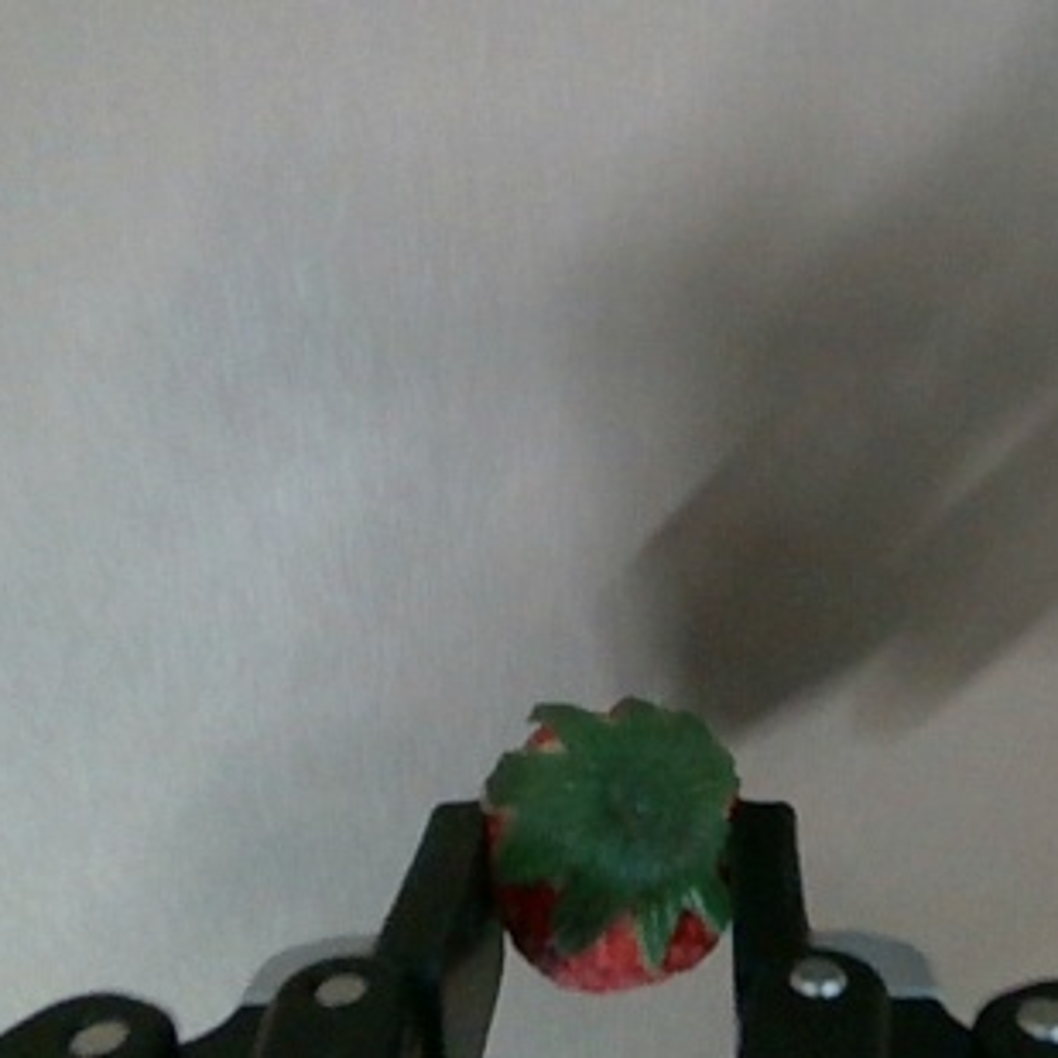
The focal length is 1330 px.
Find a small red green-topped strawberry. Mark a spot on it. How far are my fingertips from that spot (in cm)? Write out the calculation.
Where the fingertips would meet: pixel (613, 871), depth: about 16.4 cm
Small red green-topped strawberry: pixel (611, 802), depth: about 14.3 cm
Ahead = object depth - fingertip depth = 14.3 - 16.4 = -2.1 cm
Right of the fingertips: about 0.1 cm
Down from the fingertips: about -1.5 cm
Total distance = sqrt(ahead^2 + right^2 + down^2) = sqrt((-2.1)^2 + 0.1^2 + (-1.5)^2) = 2.6 cm
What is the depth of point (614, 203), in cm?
16.9
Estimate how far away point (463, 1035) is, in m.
0.135
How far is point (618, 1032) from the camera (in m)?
0.210
